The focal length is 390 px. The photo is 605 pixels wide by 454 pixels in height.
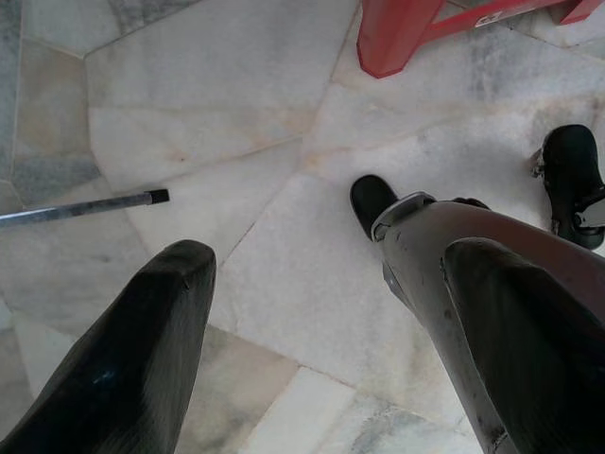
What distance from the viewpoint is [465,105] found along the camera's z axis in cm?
58.6

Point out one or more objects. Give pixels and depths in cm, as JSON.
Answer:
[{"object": "grey rod", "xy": [76, 208], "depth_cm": 53.5}, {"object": "marble floor", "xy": [217, 113], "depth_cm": 61.6}]

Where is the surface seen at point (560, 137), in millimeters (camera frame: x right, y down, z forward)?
(378, -139, 566)

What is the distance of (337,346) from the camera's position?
660 mm

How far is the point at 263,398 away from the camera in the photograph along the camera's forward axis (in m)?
0.690

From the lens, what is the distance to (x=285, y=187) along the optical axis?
625 millimetres

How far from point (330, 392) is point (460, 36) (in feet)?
2.031

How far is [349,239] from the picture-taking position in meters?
0.629

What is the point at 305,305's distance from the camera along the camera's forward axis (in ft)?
2.141

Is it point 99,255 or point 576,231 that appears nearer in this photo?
point 576,231

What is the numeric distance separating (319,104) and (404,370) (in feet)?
1.534

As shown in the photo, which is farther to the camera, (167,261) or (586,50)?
(586,50)

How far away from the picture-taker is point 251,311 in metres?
0.664

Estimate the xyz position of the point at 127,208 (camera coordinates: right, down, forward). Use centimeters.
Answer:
(-30.9, -3.8, 65.4)

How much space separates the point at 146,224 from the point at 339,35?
444mm

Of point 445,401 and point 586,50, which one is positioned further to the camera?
point 445,401

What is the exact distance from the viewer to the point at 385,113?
595mm

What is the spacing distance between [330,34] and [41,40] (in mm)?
477
